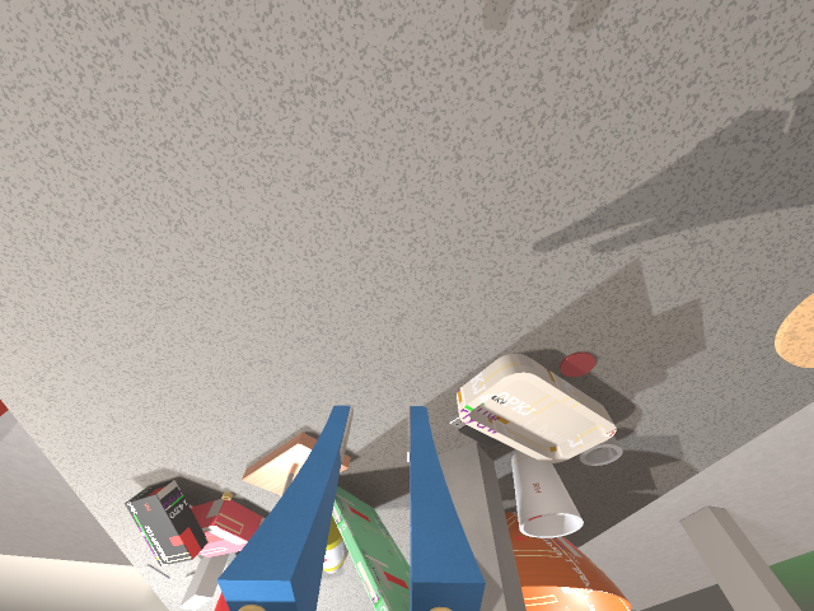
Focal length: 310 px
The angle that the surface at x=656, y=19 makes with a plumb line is 90°.
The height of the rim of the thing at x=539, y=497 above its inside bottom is 5.2 centimetres.
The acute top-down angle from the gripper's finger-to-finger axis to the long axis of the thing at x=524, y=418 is 36°.
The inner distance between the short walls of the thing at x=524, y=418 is 10.7 centimetres.
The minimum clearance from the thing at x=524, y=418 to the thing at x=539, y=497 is 0.7 centimetres.
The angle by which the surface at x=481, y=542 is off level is 90°.
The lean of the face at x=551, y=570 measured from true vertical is 27°.
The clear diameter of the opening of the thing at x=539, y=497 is 4.5 centimetres.
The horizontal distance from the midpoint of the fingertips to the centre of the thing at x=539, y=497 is 23.2 centimetres.
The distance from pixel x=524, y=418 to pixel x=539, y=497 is 6.8 centimetres.
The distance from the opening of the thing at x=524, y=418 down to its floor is 1.1 centimetres.
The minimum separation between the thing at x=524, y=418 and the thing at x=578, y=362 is 0.4 centimetres.
